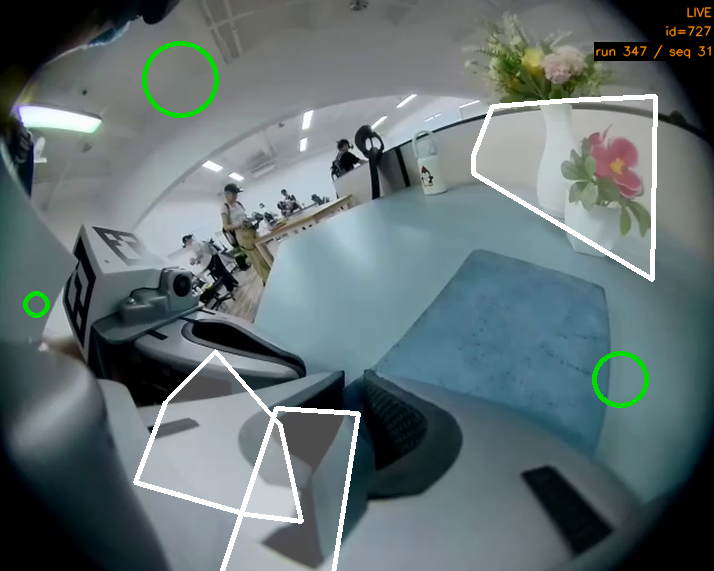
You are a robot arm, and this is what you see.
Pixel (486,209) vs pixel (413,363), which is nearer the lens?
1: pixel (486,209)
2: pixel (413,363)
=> 2: pixel (413,363)
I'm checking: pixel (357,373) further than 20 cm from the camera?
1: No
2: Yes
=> 1: No
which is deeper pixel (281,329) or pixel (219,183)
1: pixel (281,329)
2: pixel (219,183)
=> 2: pixel (219,183)
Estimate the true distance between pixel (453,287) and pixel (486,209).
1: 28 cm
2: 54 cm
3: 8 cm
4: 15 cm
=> 1: 28 cm
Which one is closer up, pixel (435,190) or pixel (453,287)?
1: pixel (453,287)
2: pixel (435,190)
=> 1: pixel (453,287)
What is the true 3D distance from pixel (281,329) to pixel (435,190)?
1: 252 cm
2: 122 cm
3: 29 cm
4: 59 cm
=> 4: 59 cm
